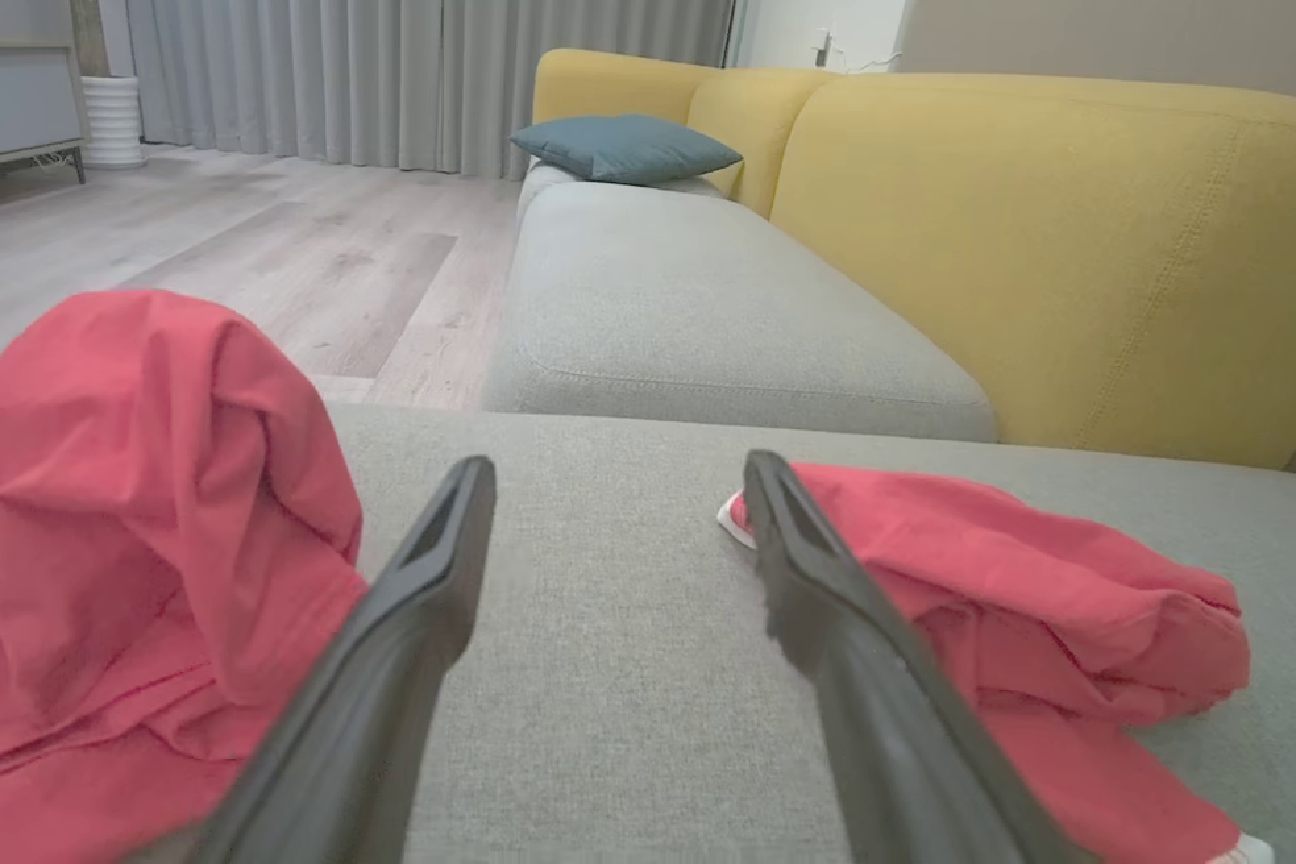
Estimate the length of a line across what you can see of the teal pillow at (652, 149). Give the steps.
Physical size: about 56.9 cm
Endpoints: (523, 149), (731, 149)
Size in the image = 731 - 523 = 208 px
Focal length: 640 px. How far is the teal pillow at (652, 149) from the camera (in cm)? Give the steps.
Distance = focal length * physical size / size in the image = 640 * 56.9 / 208 = 175.1 cm
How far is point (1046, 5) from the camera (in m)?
1.153
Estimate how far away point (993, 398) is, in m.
0.769
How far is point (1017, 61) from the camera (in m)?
1.224
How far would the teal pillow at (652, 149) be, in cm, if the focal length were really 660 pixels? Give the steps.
Distance = focal length * physical size / size in the image = 660 * 56.9 / 208 = 180.5 cm
